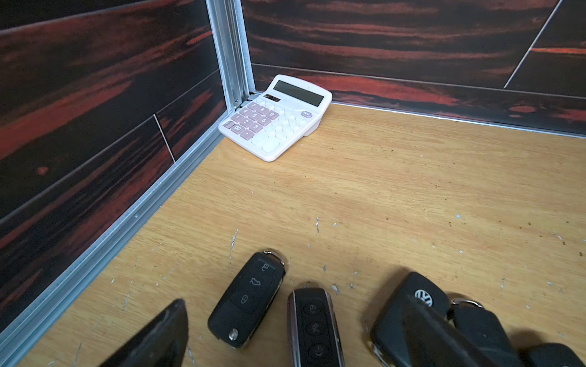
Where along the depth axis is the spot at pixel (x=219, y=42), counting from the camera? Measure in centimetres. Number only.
38.9
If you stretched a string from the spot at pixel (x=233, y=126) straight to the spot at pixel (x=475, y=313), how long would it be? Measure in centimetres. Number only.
33.7
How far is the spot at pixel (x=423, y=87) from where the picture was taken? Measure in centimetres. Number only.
37.8
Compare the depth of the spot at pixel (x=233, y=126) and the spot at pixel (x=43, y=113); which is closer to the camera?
spot at pixel (x=43, y=113)
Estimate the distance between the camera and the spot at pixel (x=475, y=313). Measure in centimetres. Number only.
16.1
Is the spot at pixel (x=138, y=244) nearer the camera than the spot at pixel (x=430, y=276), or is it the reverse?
spot at pixel (x=430, y=276)
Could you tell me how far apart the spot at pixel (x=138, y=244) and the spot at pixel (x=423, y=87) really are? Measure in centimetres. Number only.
45.9
